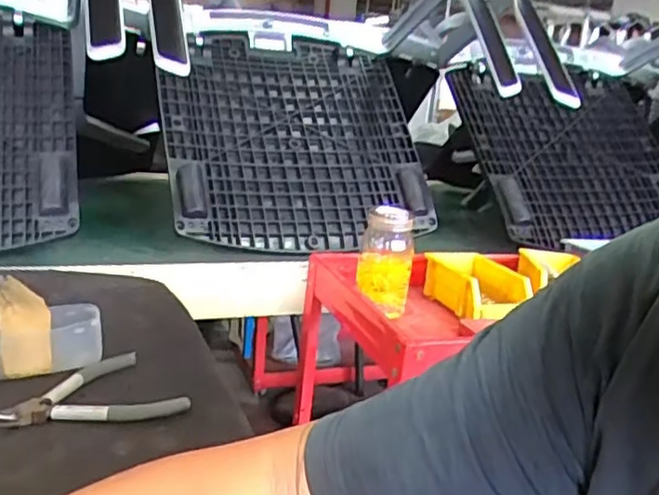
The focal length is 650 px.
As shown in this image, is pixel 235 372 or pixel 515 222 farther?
pixel 235 372

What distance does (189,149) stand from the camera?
1.189 meters

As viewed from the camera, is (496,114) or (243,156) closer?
(243,156)

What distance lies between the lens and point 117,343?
61.6 centimetres

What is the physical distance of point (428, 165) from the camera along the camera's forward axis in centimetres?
228.5

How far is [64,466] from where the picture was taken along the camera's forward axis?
43.7 cm

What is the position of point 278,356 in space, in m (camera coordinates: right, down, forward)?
(-0.188, 0.400, 2.380)

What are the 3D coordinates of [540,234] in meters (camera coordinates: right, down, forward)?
(0.418, -0.027, 1.325)

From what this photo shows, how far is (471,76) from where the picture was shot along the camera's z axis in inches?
61.38

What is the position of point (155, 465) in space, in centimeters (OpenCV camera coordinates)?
(-9.0, 11.2, 33.2)

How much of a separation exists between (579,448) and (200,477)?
180 millimetres

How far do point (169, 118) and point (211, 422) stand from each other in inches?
33.16

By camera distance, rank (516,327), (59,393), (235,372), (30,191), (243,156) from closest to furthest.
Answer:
(516,327), (59,393), (30,191), (243,156), (235,372)

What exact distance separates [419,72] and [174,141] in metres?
0.807

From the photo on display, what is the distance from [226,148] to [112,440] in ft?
2.738

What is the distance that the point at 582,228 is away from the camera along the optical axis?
54.45 inches

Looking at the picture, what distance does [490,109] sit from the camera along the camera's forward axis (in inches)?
59.24

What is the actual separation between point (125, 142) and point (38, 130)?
0.527 meters

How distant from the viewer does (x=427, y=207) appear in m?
1.307

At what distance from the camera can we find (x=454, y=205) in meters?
1.903

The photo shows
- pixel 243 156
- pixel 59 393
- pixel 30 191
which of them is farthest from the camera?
pixel 243 156

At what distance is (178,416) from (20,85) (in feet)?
2.735

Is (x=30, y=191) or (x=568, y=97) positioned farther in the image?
(x=568, y=97)
